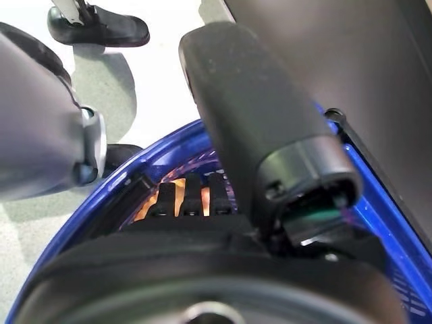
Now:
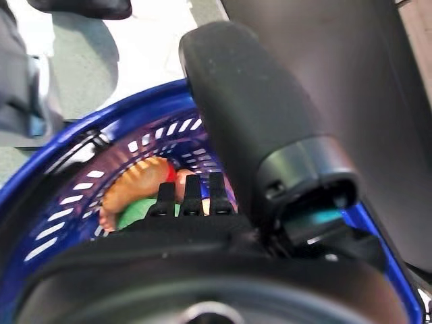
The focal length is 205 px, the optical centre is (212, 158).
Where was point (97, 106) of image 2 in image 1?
[121, 130]
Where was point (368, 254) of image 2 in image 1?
on the gripper
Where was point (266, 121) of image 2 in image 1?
on the gripper
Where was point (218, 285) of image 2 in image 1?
on the gripper
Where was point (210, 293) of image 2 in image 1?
on the gripper
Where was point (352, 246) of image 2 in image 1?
on the gripper
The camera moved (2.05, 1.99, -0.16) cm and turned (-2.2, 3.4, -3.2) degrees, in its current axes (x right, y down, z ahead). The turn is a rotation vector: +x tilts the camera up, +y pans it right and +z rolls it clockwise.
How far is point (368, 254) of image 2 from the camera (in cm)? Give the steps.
Match in image 1: it moves with the camera, so can't triangulate
Depth by eye ~ 5.6 cm
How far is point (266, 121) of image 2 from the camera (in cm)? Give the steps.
Match in image 1: it moves with the camera, so can't triangulate
Depth by eye ~ 6.0 cm
